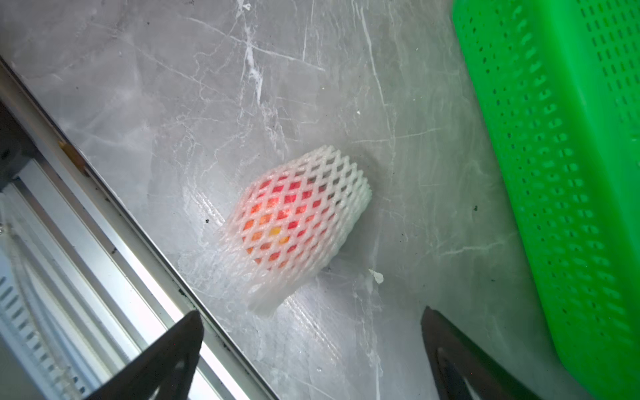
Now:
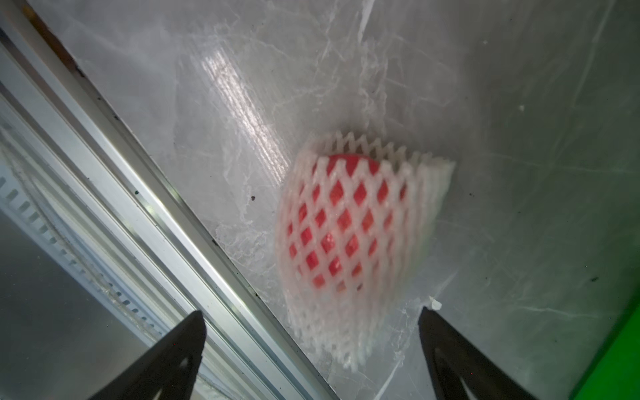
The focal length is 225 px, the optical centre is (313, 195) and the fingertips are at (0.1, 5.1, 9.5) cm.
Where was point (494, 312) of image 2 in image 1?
[427, 267]
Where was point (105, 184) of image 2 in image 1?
[87, 248]
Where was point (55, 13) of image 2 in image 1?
[80, 134]
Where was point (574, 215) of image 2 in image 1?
[428, 164]
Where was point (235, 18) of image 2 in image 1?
[188, 110]
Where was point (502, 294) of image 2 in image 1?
[422, 246]
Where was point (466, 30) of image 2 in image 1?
[311, 85]
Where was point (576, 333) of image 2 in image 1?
[502, 265]
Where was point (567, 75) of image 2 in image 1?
[372, 91]
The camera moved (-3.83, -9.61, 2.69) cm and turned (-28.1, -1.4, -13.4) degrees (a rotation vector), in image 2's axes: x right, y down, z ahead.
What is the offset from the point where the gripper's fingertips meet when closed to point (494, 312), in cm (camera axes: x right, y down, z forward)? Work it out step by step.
Match in image 1: (427, 267)
Lens distortion: small
Corrected for the turn = (427, 267) rotated by (28.1, 1.4, 13.4) degrees = (421, 179)
Shift in y = 179 − 312 = -133 px
Pixels from centre = 179 − 195 = -16 px
Depth = (focal length × move down − pixels from centre × move ahead) / shift = (225 × (-9.61) − (-16) × 2.69) / (-133) = (-2162.25 − (-43.04)) / (-133) = -2119.21 / (-133) = 15.9 cm
Right of the camera ≈ 12.9 cm
Down from the camera ≈ 7.8 cm
Offset = (right, down, depth) − fingertips = (12.9, 7.8, 15.9) − (0.1, 5.1, 9.5) = (12.8, 2.7, 6.4) cm
Is that point where the fingertips would close? no
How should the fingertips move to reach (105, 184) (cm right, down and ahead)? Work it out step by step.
Match in image 1: (87, 248)
Lens distortion: small
Corrected for the turn = (87, 248) rotated by (28.1, 1.4, 13.4) degrees = (91, 80)
Shift in y = 80 − 184 = -104 px
Pixels from centre = 80 − 195 = -115 px
Depth = (focal length × move down − pixels from centre × move ahead) / shift = (225 × (-9.61) − (-115) × 2.69) / (-104) = (-2162.25 − (-309.35)) / (-104) = -1852.9 / (-104) = 17.8 cm
Right of the camera = (x − centre x) × depth / focal length = (105 − 313) × 17.8 / 225 = -16.5 cm
Down from the camera = (y − centre y) × depth / focal length = (184 − 195) × 17.8 / 225 = -0.9 cm
Offset = (right, down, depth) − fingertips = (-16.5, -0.9, 17.8) − (0.1, 5.1, 9.5) = (-16.6, -6.0, 8.3) cm
Is that point where the fingertips would close? no
